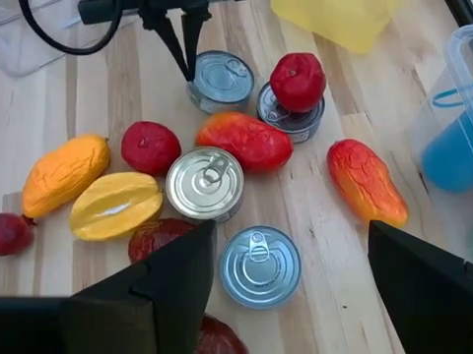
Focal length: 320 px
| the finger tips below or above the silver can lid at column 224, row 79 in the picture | below |
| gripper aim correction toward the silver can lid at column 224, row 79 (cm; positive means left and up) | 6, 3 |
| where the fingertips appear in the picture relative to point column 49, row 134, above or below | below |
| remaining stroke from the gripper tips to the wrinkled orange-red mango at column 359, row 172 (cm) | 24 |
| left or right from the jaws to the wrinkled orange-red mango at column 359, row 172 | right |
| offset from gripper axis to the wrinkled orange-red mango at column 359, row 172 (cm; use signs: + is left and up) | -9, -6 |
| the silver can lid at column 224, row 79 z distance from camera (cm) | 42 |
